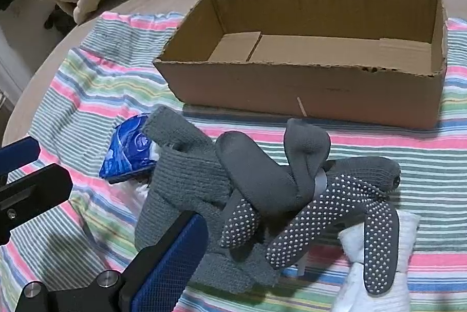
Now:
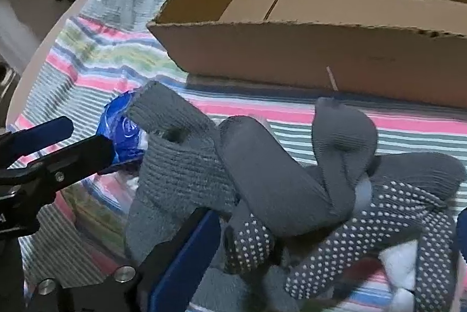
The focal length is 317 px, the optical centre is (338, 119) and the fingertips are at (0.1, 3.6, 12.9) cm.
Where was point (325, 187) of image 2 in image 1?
[294, 178]
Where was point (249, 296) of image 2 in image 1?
[239, 272]
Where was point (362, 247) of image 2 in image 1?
[321, 223]
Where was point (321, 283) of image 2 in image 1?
[293, 253]
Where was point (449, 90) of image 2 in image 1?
[393, 113]
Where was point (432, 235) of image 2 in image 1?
[375, 216]
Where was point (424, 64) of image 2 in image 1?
[370, 92]
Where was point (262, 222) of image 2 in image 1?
[249, 204]
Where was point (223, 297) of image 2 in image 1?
[217, 276]
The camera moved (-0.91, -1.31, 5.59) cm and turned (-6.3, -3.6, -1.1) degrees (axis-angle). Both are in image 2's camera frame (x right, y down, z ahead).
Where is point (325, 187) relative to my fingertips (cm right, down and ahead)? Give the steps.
In image 1: (294, 178)
Lens distortion: small
Without the rotation = (294, 178) rotated by (6.3, 3.6, 1.1) degrees = (314, 142)
Disparity in y = 142 - 187 = -45 px
Pixels from centre = 142 - 119 = 23 px
Depth = (focal length * move down - pixels from centre * move ahead) / disparity = (317 * (-1.31) - 23 * 5.59) / (-45) = (-415.27 - 128.57) / (-45) = -543.84 / (-45) = 12.1 cm
Right of the camera = (x - centre x) * depth / focal length = (325 - 338) * 12.1 / 317 = -0.5 cm
Down from the camera = (y - centre y) * depth / focal length = (187 - 119) * 12.1 / 317 = 2.6 cm
Offset = (right, down, depth) - fingertips = (-0.5, 2.6, 12.1) - (0.1, 3.6, 12.9) = (-0.6, -1.0, -0.8) cm
Is that point where the fingertips would close? maybe
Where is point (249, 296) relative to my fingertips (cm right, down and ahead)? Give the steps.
In image 1: (239, 272)
Lens distortion: significant, but it mostly cancels in the depth
Without the rotation = (239, 272) rotated by (6.3, 3.6, 1.1) degrees = (262, 227)
Disparity in y = 227 - 296 = -69 px
Pixels from centre = 227 - 119 = 108 px
Depth = (focal length * move down - pixels from centre * move ahead) / disparity = (317 * (-1.31) - 108 * 5.59) / (-69) = (-415.27 - 603.72) / (-69) = -1018.99 / (-69) = 14.8 cm
Right of the camera ~ -4.8 cm
Down from the camera ~ 9.6 cm
Offset = (right, down, depth) - fingertips = (-4.8, 9.6, 14.8) - (0.1, 3.6, 12.9) = (-4.9, 6.0, 1.9) cm
Is that point where the fingertips would close? no
